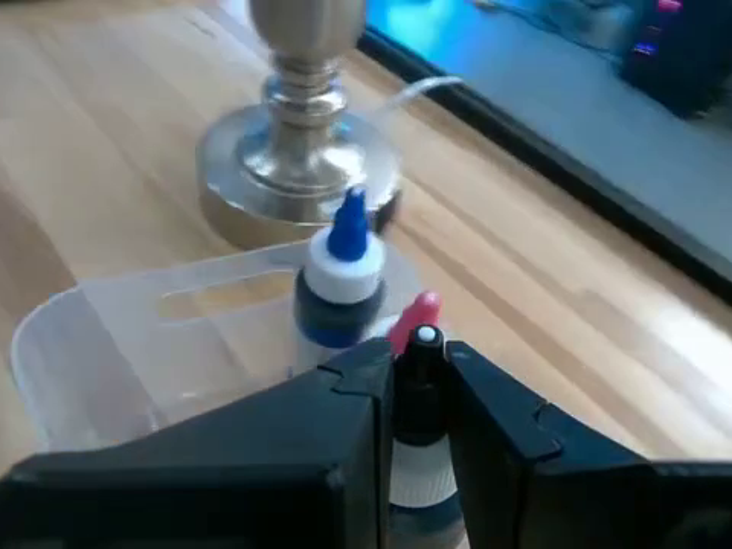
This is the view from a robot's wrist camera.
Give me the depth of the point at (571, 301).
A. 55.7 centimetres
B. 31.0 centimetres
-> B
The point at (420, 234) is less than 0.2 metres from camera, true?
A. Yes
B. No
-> B
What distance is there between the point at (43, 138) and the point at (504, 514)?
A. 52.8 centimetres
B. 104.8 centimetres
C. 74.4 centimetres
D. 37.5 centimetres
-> D
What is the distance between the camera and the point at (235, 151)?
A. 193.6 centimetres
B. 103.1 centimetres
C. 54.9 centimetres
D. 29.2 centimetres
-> D
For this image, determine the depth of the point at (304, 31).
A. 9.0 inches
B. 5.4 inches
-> A
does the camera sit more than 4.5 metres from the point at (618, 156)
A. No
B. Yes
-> A
